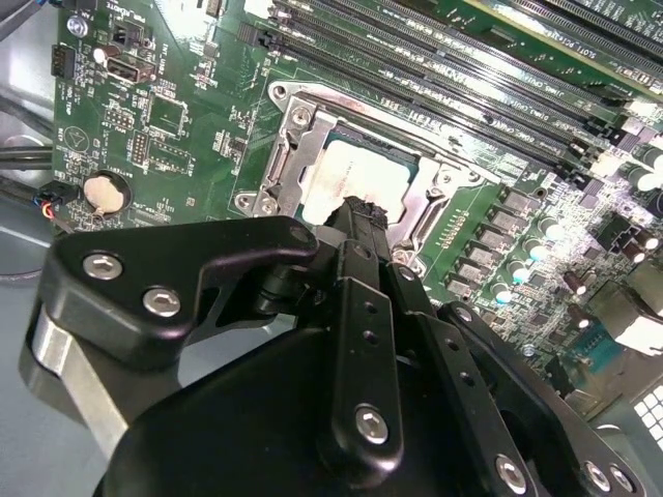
When the surface at [469, 144] and the surface at [250, 301] are compared by distance to the camera, the closer is the surface at [250, 301].
When the surface at [534, 263] and the surface at [338, 21] are compared by distance to the camera, the closer is the surface at [338, 21].
When the surface at [229, 309] and the surface at [260, 164] are compared by distance to the camera, the closer is the surface at [229, 309].
The distance between the lens and the surface at [339, 27] is 160 mm.
Going straight from the surface at [260, 164] to the surface at [229, 309] covers 106 mm.
